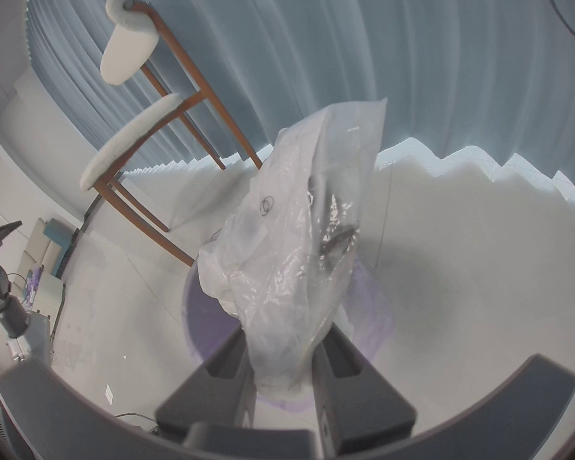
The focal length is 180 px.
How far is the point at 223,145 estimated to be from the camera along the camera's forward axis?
810mm

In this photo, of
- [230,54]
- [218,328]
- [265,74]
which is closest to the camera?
[218,328]

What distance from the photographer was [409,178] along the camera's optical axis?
458 millimetres

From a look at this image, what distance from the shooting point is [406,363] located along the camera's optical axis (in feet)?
0.864

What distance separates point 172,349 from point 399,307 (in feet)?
2.128

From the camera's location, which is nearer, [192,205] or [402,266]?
[402,266]

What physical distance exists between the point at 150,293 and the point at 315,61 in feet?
3.273

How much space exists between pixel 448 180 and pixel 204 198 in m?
0.950

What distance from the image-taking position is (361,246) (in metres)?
0.426

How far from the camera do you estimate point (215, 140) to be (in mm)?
780

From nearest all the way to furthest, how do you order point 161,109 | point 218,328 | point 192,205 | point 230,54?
point 218,328 → point 161,109 → point 230,54 → point 192,205

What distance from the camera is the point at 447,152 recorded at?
396 mm

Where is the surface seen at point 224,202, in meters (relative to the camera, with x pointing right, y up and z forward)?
(-0.265, 0.115, 0.734)

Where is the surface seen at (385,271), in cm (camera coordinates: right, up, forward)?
(21.7, -9.5, 37.2)

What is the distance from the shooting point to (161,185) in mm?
1132

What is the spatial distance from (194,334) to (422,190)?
59.2cm

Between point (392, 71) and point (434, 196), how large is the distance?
33.8cm

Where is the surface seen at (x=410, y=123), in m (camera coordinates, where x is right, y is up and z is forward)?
(0.372, 0.314, 0.427)

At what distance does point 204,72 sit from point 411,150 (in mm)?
774

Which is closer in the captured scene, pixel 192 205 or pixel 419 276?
pixel 419 276

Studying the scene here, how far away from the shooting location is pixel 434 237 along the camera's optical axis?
357mm

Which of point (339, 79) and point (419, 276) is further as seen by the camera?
point (339, 79)

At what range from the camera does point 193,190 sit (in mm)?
893
